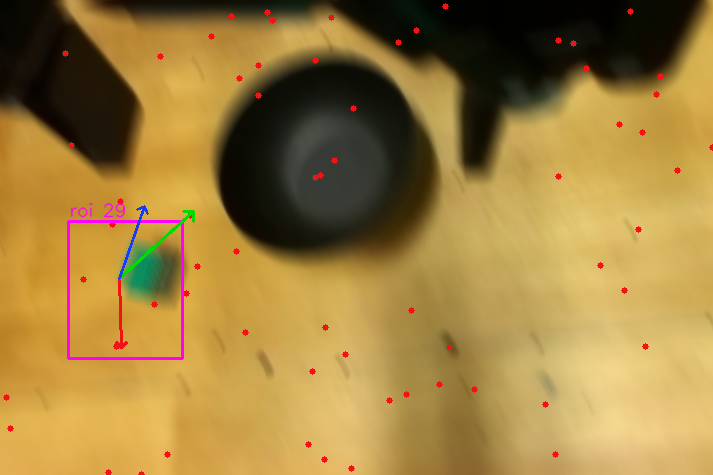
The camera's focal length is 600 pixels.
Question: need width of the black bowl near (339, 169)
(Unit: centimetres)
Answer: My estimate is 17.0 centimeters.

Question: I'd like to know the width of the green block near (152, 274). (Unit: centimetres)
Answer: Something like 4.5 centimeters.

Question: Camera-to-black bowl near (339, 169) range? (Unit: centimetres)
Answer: About 52.2 centimeters.

